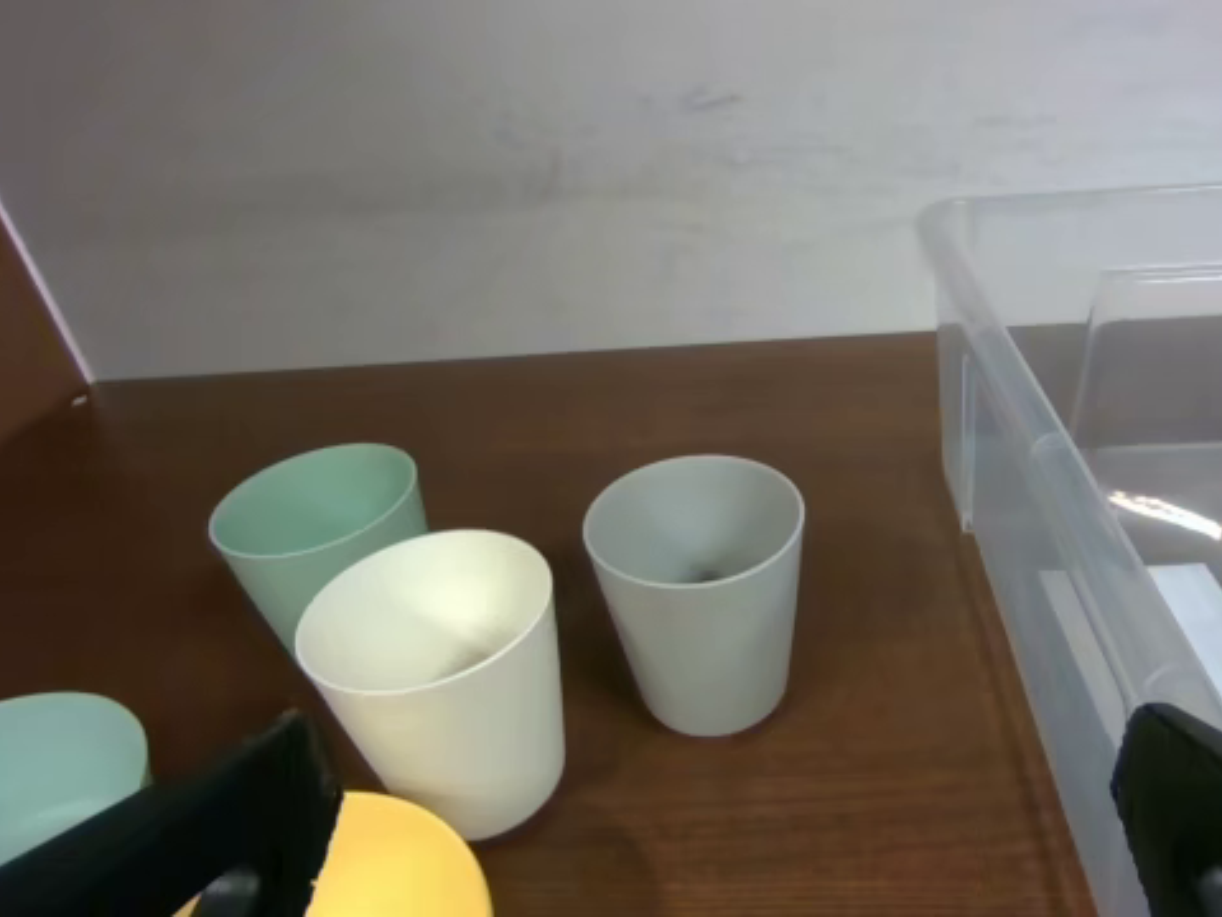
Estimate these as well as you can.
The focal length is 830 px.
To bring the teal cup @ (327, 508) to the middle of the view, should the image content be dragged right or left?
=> right
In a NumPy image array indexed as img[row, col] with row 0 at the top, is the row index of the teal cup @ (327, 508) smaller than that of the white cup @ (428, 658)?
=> yes
